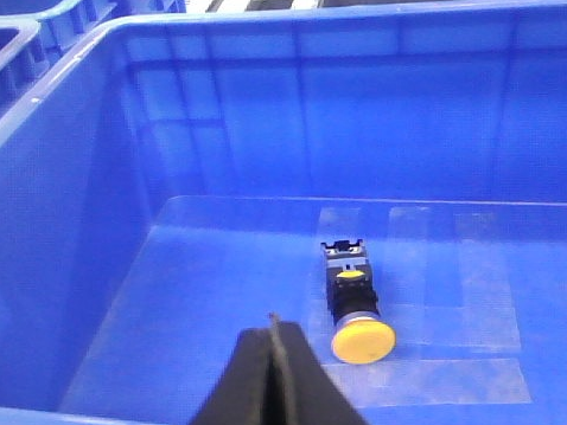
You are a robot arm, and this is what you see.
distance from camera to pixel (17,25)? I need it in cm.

43.3

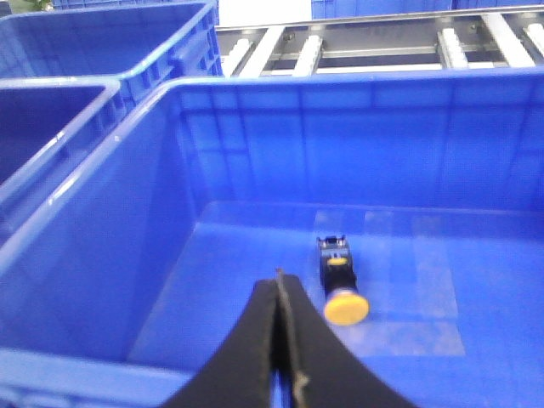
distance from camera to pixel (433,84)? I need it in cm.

37.6

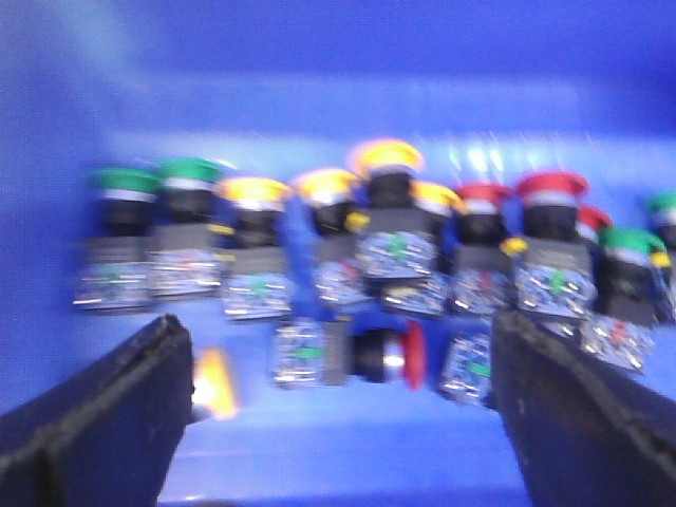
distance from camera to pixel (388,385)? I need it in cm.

29.3

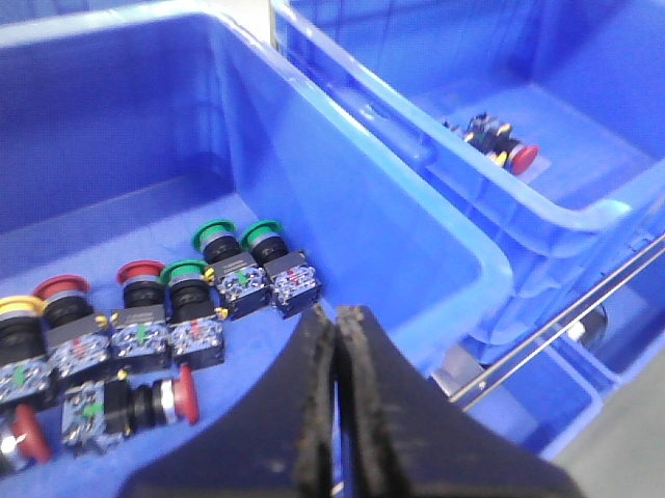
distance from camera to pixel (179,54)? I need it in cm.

41.4

